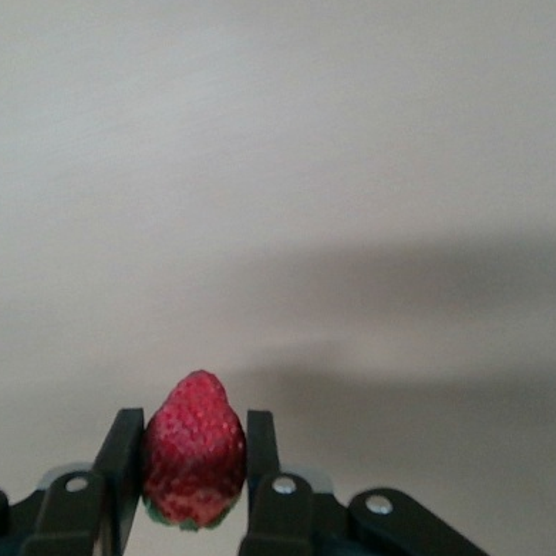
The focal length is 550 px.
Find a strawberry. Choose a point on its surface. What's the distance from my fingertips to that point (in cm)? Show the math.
Where the fingertips would meet: at (197, 442), depth ≈ 16.4 cm
Strawberry: at (194, 451), depth ≈ 14.0 cm
Ahead = object depth - fingertip depth = 14.0 - 16.4 = -2.4 cm
Right of the fingertips ≈ 0.1 cm
Down from the fingertips ≈ -0.6 cm
Straight-line distance = sqrt(ahead^2 + right^2 + down^2) = sqrt((-2.4)^2 + 0.1^2 + (-0.6)^2) = 2.5 cm
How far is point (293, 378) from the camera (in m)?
0.227
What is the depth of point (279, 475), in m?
0.120
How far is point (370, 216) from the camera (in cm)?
21.5
